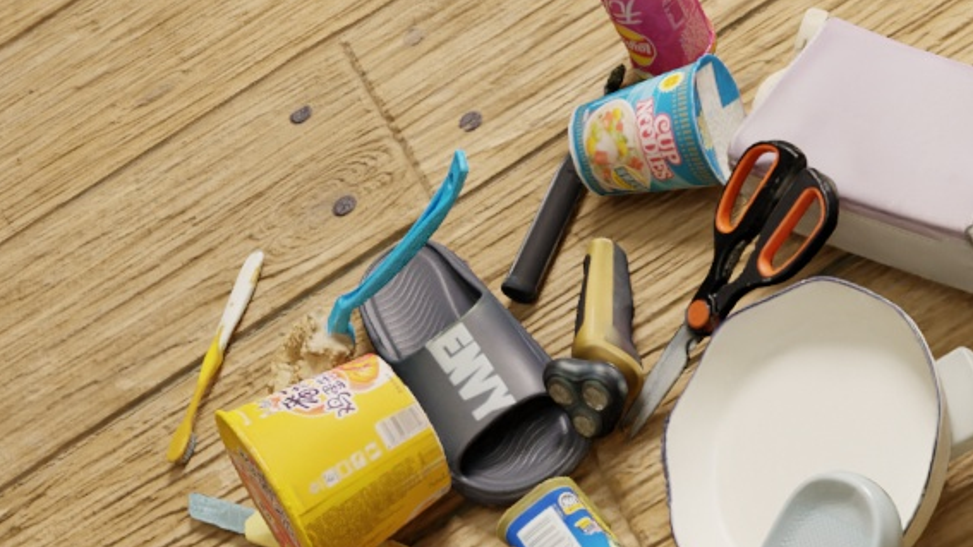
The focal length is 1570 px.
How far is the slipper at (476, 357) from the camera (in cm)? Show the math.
Opposite edges: (432, 239), (570, 475)
Physical size parallel to the image plane: about 19.1 cm
Size in the image = sqrt((570 - 432)^2 + (475 - 239)^2) = 273 px
Depth = focal length * physical size / size in the image = 1570 * 19.1 / 273 = 109.8 cm
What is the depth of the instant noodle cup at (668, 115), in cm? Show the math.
Opposite edges: (570, 123), (742, 123)
Physical size parallel to the image plane: about 12.6 cm
Size in the image = 742 - 570 = 172 px
Depth = focal length * physical size / size in the image = 1570 * 12.6 / 172 = 115.0 cm
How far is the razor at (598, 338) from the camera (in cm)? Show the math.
Opposite edges: (627, 260), (570, 422)
Physical size parallel to the image plane: about 11.8 cm
Size in the image = sqrt((627 - 570)^2 + (422 - 260)^2) = 172 px
Depth = focal length * physical size / size in the image = 1570 * 11.8 / 172 = 107.7 cm
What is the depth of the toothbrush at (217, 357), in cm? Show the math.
Opposite edges: (257, 251), (174, 464)
Physical size parallel to the image plane: about 17.6 cm
Size in the image = sqrt((257 - 174)^2 + (464 - 251)^2) = 229 px
Depth = focal length * physical size / size in the image = 1570 * 17.6 / 229 = 120.7 cm
